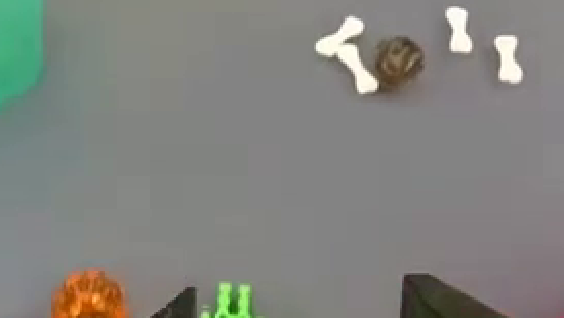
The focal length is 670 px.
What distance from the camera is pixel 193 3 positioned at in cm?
29.6

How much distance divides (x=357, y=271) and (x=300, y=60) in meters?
0.099

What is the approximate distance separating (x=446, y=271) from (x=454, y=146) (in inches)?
2.22

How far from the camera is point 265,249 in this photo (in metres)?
0.230

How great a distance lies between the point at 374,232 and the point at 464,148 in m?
0.057

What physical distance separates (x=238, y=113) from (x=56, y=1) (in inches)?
3.88

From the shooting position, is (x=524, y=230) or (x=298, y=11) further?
(x=298, y=11)

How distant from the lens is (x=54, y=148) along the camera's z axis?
0.241 meters

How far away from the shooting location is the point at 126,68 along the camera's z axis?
269mm

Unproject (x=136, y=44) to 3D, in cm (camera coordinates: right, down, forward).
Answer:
(-6.2, -4.8, 27.7)

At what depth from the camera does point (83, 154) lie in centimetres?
24.1

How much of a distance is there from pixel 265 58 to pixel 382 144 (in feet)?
0.202

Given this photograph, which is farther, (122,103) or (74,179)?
(122,103)

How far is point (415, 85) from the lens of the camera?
0.938 feet

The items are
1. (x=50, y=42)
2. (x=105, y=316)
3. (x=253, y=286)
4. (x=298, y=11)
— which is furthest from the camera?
(x=298, y=11)

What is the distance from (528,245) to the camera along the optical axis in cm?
24.8

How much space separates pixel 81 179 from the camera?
0.235 m

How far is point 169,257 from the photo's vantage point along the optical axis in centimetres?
22.2

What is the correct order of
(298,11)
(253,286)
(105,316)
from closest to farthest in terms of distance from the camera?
(105,316) → (253,286) → (298,11)

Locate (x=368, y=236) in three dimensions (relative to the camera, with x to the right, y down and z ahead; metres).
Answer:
(0.030, 0.028, 0.239)

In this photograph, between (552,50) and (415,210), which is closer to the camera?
(415,210)

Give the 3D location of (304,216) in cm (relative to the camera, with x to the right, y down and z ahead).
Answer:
(0.7, 2.1, 24.0)

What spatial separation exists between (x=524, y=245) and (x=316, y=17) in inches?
5.13
